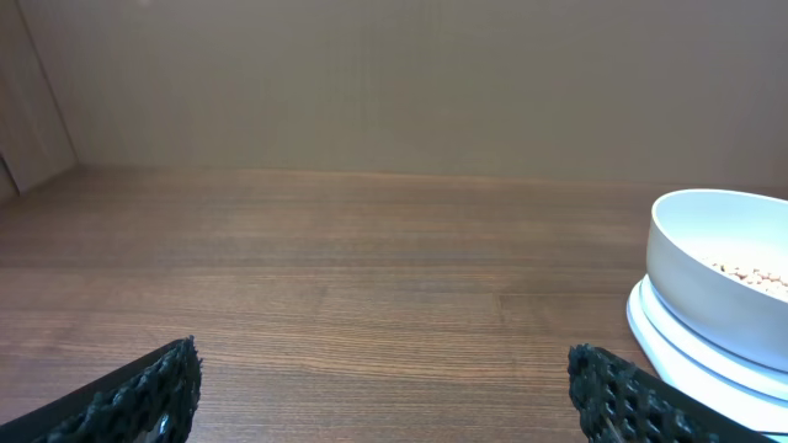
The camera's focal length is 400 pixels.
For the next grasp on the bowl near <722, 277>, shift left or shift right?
Right
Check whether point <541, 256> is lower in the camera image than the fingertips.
No
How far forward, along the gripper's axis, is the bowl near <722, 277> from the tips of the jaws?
Around 12.9 centimeters
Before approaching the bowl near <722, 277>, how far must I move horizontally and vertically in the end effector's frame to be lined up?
19.8 centimeters right, 6.2 centimeters down
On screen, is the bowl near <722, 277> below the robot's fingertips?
No
